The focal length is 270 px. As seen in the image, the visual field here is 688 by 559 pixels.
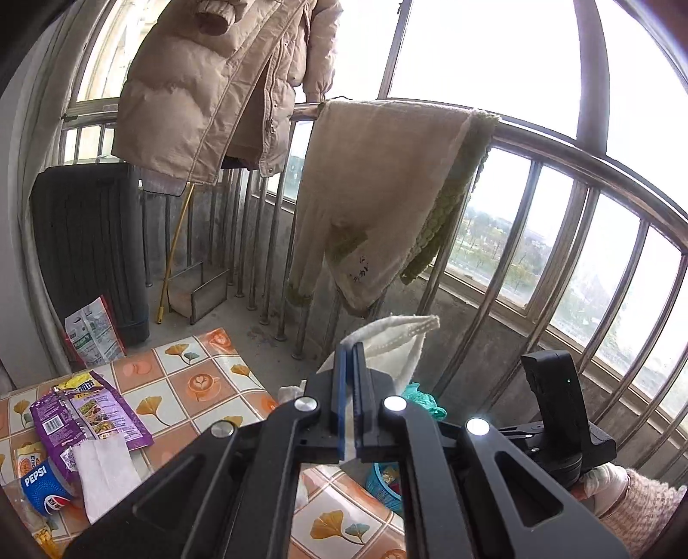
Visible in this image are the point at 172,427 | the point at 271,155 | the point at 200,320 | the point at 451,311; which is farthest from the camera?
the point at 200,320

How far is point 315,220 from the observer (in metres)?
0.778

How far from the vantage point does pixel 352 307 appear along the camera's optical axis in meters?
0.809

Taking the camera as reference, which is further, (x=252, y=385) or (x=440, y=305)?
(x=440, y=305)

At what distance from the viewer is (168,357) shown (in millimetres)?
399

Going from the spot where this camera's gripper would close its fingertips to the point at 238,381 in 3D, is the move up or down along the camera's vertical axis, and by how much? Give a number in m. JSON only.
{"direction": "down", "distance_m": 0.121}

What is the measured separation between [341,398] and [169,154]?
535 mm

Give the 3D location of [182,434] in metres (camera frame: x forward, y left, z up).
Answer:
(0.284, 0.230, -0.207)

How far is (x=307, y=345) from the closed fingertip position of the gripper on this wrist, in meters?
1.058

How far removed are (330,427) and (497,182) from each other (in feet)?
2.662

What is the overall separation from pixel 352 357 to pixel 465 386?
820 mm

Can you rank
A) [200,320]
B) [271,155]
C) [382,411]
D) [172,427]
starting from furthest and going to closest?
[200,320]
[271,155]
[172,427]
[382,411]

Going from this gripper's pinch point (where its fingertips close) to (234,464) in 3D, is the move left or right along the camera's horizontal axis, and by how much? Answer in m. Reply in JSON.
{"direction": "left", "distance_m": 0.030}

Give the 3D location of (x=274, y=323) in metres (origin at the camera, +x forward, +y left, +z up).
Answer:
(1.304, 0.348, -0.171)

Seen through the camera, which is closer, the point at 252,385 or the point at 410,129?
the point at 252,385

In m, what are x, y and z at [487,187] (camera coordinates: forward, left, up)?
(0.664, -0.427, 0.304)

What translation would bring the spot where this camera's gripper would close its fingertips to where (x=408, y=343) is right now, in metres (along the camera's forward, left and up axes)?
(0.019, -0.038, 0.003)

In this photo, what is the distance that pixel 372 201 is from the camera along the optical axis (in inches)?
26.10

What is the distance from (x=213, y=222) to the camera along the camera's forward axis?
149.1 cm

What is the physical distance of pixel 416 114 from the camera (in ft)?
1.765

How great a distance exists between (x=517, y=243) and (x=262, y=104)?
0.685 meters

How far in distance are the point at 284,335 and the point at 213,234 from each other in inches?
33.29

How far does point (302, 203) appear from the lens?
2.650ft

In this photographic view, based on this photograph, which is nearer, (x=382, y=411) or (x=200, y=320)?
(x=382, y=411)

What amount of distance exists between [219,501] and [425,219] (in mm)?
610

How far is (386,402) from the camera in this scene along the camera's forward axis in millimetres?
77

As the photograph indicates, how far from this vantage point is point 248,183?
120.9 cm
